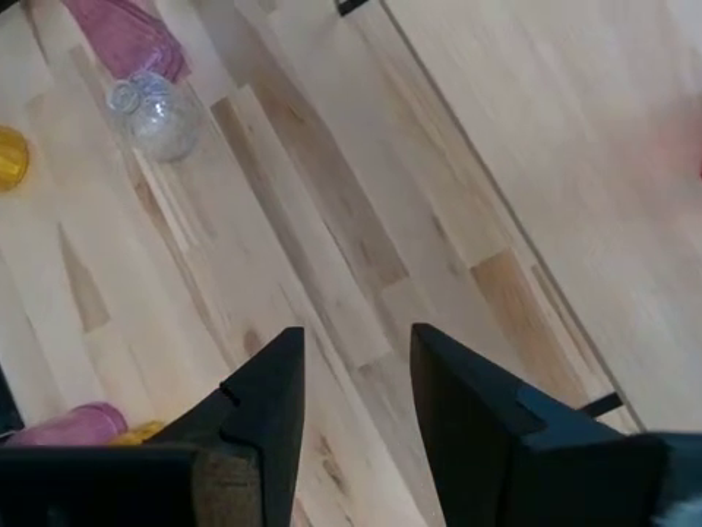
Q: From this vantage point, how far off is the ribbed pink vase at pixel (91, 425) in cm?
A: 42.4
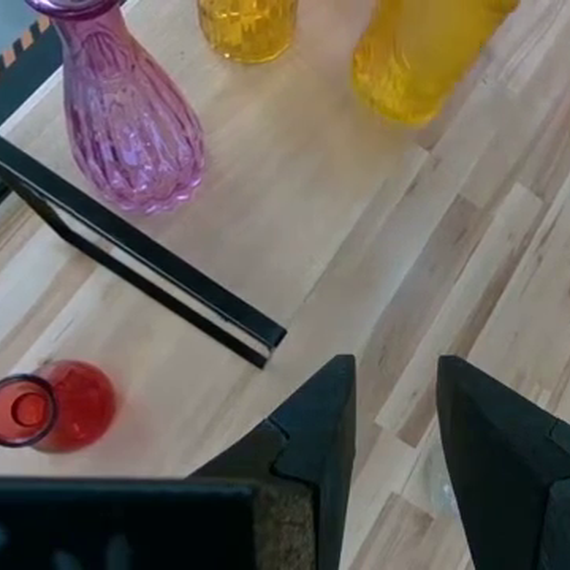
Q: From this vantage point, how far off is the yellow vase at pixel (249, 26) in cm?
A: 30.2
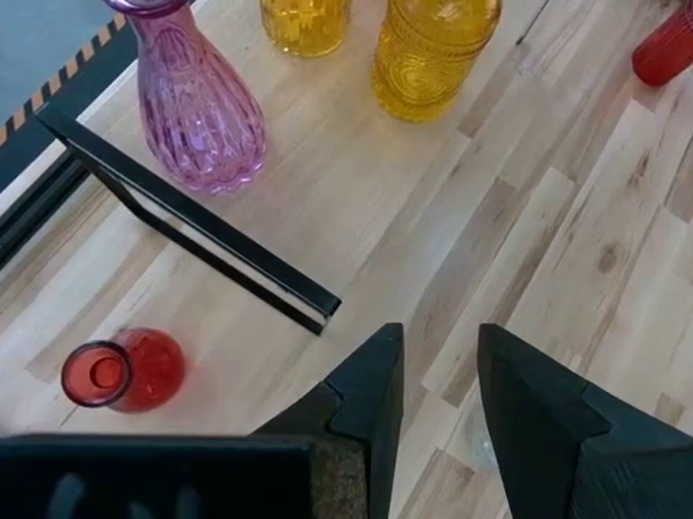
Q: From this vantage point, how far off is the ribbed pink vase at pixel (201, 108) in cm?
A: 23.8
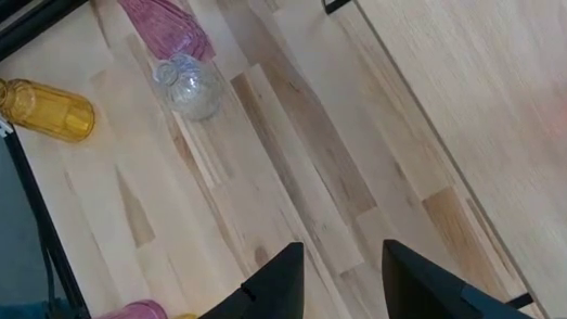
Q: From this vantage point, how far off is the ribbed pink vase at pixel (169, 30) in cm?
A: 41.8
